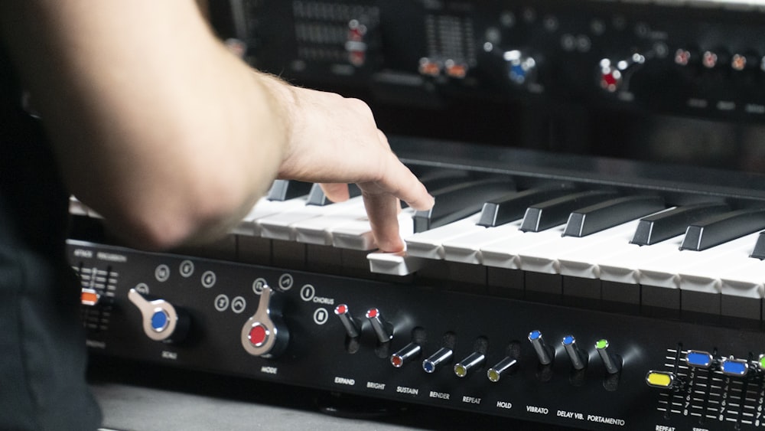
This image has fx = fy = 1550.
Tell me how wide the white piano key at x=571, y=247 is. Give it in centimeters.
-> 1.9 cm.
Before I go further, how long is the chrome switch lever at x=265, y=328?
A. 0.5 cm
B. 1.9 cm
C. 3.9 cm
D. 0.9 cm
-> C.
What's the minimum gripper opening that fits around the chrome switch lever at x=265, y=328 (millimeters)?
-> 26 mm.
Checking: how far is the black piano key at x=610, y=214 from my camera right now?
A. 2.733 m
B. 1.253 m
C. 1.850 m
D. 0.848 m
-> D.
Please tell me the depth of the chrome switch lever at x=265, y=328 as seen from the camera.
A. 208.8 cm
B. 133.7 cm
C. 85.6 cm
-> C.
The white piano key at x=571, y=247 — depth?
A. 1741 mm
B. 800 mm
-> B.
